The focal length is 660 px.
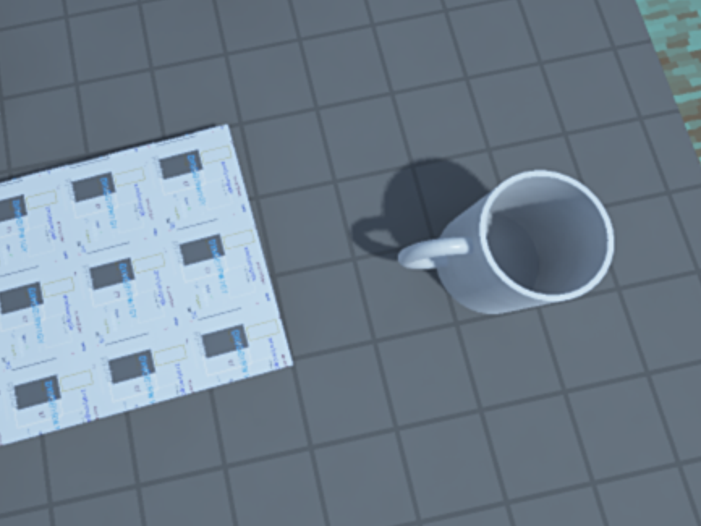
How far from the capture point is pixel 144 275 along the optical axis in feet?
1.42

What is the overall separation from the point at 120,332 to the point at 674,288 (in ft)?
1.26

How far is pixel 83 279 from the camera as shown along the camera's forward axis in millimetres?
427

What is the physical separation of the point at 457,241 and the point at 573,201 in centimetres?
7.6

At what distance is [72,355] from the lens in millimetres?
419

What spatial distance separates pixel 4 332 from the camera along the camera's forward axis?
1.362 ft

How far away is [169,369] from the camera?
1.397 feet

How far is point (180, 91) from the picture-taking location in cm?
48.3

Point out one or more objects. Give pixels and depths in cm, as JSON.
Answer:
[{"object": "book", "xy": [76, 295], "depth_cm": 42.5}, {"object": "mug", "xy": [525, 241], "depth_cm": 49.4}]

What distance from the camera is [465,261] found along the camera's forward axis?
1.387 ft

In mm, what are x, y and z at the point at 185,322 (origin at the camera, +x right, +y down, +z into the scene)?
(-109, 40, 431)

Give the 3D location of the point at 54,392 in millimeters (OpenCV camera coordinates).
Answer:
(-190, 84, 415)

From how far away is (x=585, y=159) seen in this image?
0.51 m

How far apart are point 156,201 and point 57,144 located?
0.10 metres
